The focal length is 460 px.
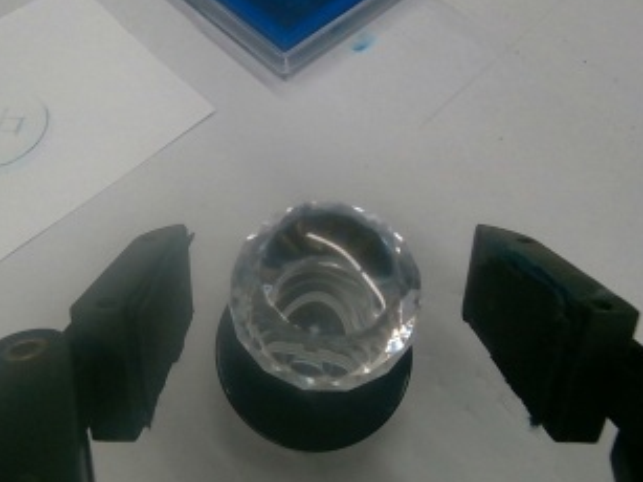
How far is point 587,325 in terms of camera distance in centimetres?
7.0

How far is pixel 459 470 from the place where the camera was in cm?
13.2

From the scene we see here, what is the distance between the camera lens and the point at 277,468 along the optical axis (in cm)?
12.7

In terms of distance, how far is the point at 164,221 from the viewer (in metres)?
0.157

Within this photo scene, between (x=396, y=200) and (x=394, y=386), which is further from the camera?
(x=396, y=200)

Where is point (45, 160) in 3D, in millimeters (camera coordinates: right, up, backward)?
(-104, 30, -164)

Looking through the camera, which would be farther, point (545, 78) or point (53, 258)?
point (545, 78)

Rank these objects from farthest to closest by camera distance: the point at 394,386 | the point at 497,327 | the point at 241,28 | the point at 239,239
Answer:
the point at 241,28 → the point at 239,239 → the point at 394,386 → the point at 497,327

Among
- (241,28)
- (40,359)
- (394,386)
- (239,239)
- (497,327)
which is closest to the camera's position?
(40,359)

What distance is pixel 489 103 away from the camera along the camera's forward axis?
0.191 meters

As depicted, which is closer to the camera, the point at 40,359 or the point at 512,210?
the point at 40,359

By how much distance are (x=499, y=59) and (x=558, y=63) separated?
26 millimetres

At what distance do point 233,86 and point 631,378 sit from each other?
0.539 ft

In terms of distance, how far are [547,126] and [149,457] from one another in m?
0.187

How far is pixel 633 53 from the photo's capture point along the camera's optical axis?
21.0cm

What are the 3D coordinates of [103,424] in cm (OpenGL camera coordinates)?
(-3.4, -2.9, -6.9)

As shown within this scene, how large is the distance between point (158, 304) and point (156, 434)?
70mm

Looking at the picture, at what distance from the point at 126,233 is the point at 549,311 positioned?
0.429 feet

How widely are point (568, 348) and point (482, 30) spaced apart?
0.180 meters

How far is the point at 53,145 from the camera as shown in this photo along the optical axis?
167mm

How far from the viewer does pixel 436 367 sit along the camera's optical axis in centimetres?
14.4

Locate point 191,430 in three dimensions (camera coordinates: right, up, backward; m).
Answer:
(-0.038, -0.055, -0.130)

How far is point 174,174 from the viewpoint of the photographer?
0.165 metres
